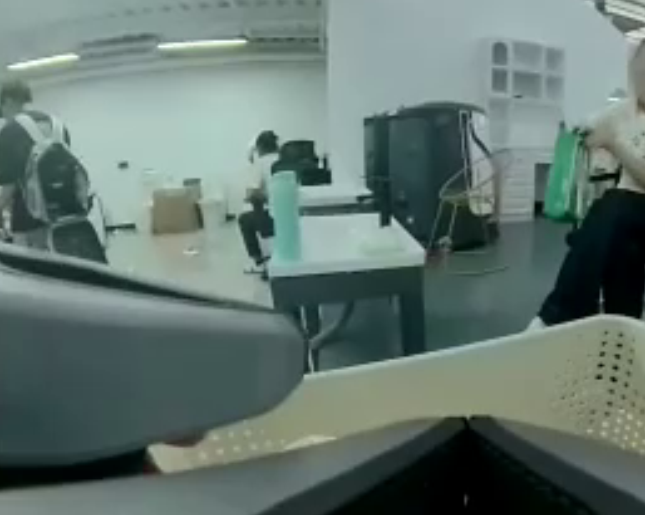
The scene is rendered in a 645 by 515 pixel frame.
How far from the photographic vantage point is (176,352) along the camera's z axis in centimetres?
8.0

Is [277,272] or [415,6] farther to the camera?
[415,6]

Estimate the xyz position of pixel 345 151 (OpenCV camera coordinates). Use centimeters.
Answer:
(15.1, -81.9, 295.3)

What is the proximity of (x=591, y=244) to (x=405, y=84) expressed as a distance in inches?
108.44

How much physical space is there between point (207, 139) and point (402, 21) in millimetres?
3323

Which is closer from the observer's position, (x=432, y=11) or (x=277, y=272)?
(x=277, y=272)

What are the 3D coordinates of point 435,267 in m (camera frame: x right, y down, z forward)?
(0.695, 0.068, 2.315)

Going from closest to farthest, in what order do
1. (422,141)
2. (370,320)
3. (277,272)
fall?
(277,272) < (370,320) < (422,141)

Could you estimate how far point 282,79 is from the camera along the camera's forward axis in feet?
17.23

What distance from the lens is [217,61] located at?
5182 millimetres

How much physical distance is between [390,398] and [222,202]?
5583mm

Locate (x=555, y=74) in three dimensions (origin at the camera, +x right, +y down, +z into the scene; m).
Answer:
(2.340, -1.987, 3.196)

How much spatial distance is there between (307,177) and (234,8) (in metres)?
3.10

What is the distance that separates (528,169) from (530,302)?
2048 mm

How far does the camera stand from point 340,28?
8.965 feet

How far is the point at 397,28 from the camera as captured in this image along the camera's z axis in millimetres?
3034

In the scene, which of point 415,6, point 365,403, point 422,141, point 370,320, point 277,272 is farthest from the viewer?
point 415,6

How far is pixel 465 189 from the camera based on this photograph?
7.909 feet

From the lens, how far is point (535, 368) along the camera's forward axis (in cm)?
25.3

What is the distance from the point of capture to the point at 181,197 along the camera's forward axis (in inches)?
217.32

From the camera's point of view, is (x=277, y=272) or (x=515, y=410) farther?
(x=277, y=272)

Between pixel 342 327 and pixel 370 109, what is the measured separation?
234.0cm

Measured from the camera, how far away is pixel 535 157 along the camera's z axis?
124.04 inches
